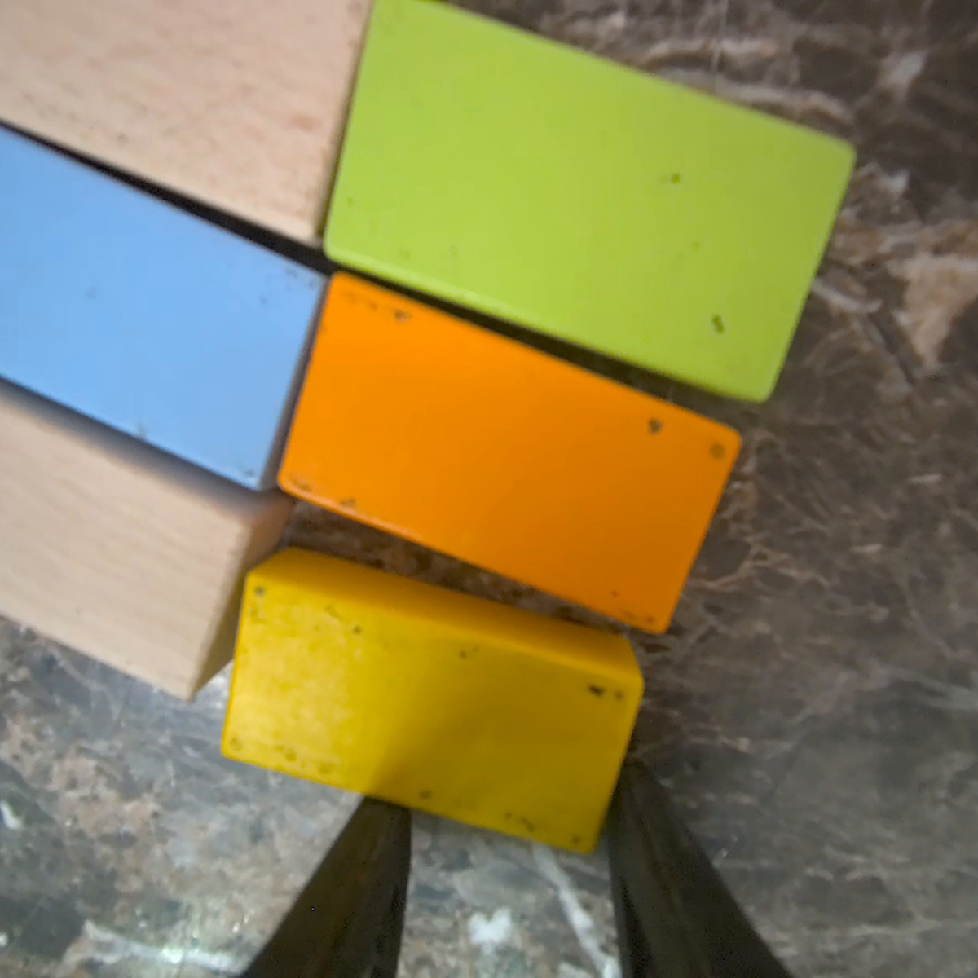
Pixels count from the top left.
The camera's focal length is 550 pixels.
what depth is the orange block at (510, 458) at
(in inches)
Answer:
2.9 in
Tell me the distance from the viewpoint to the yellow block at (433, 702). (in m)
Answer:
0.080 m
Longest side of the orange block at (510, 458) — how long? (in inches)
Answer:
2.3 in
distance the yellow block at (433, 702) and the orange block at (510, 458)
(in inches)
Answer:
1.4 in
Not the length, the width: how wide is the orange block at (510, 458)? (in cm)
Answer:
2.9 cm
